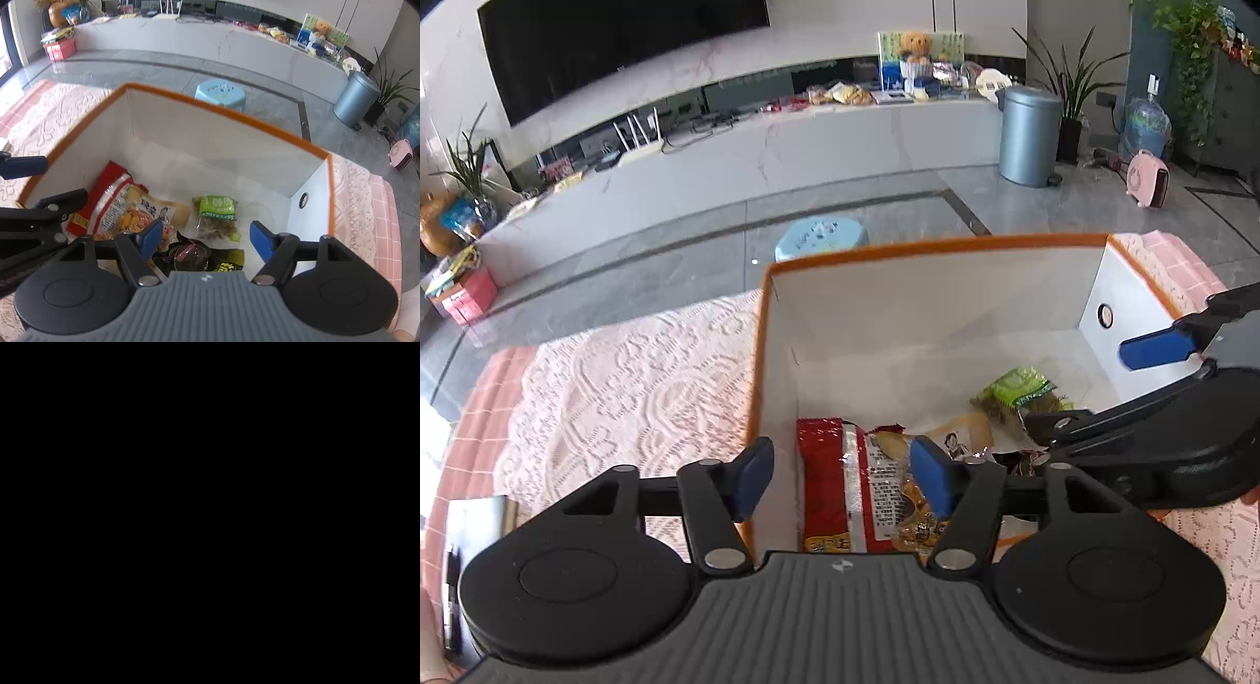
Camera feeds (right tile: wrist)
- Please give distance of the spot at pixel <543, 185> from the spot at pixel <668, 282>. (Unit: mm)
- Around 1030mm, point to point.
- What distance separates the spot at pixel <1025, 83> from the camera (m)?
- Close to 1.400m.
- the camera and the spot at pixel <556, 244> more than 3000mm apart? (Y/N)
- N
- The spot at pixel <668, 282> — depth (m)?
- Looks like 1.168m.
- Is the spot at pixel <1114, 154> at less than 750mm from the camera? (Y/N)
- N
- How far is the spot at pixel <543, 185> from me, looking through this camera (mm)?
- 1319mm.
